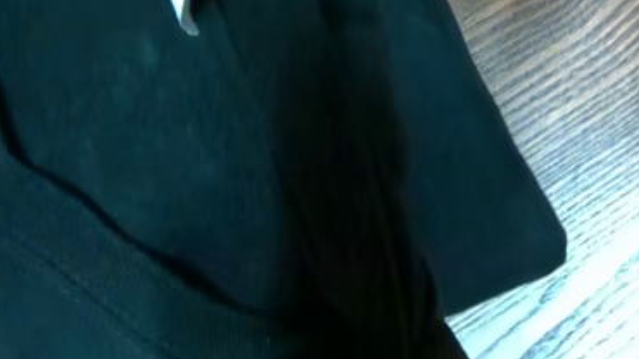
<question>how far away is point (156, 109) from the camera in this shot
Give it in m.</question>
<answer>0.195</answer>
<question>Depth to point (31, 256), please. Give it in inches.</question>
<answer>8.2</answer>
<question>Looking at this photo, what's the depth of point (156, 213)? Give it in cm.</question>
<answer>20.4</answer>
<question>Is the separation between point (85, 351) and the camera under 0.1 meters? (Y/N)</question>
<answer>N</answer>
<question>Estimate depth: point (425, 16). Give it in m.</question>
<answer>0.178</answer>
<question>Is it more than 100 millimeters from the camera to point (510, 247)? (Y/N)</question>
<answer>Y</answer>
